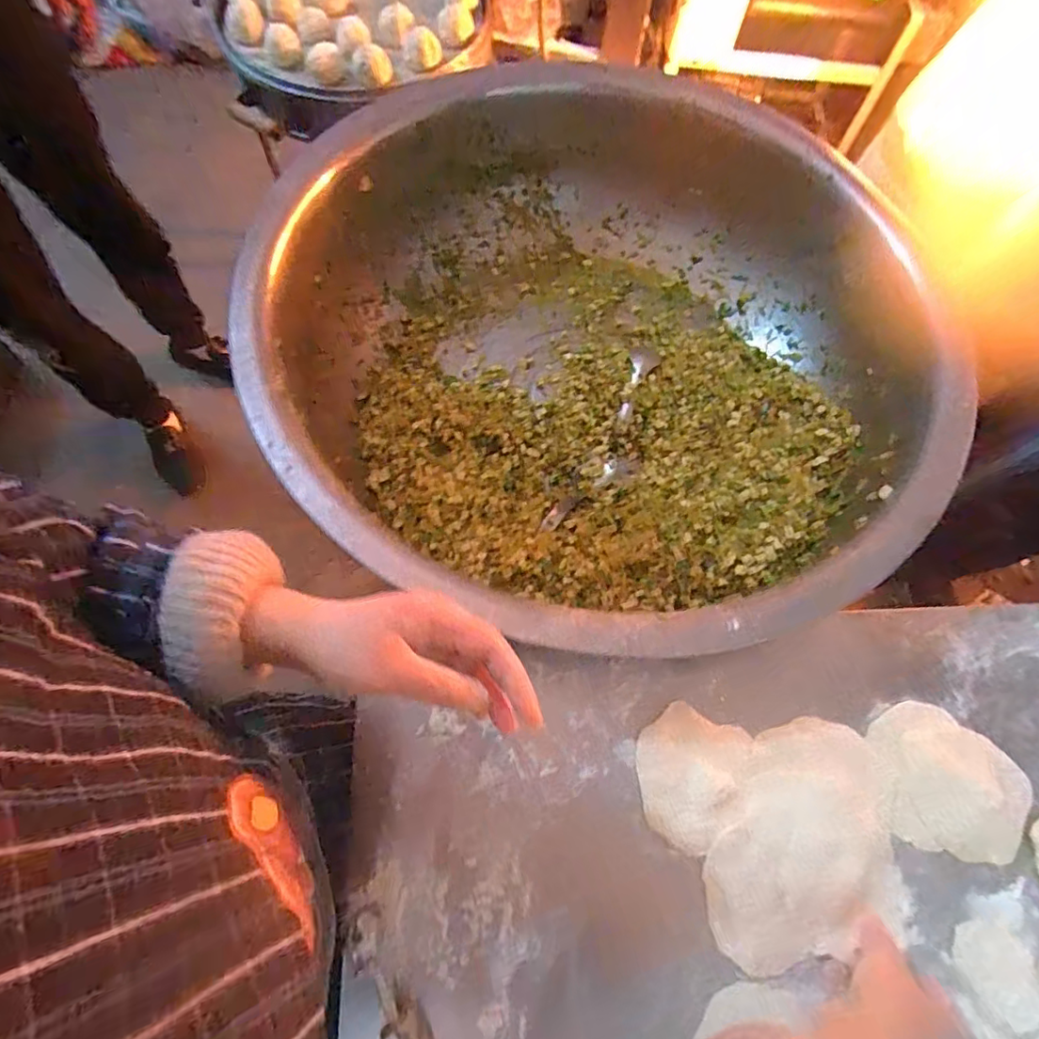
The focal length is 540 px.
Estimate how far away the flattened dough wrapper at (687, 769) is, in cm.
45.7
